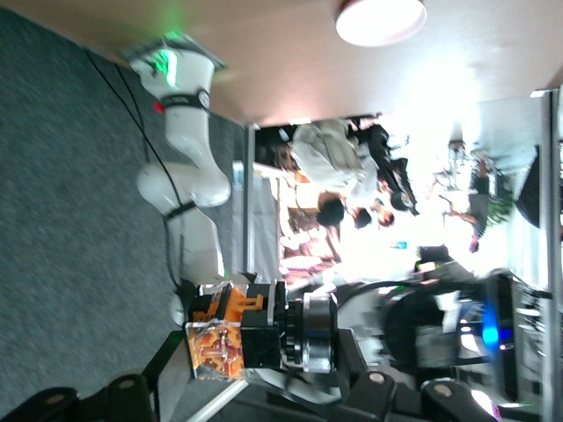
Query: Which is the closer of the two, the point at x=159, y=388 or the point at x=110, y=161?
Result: The point at x=159, y=388 is in front.
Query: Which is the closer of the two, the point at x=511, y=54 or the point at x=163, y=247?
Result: The point at x=511, y=54 is in front.
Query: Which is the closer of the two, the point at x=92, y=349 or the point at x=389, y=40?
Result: The point at x=389, y=40 is in front.
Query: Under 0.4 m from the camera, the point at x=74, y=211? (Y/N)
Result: N
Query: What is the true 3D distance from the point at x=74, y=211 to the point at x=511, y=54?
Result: Best guess: 1.248 m.
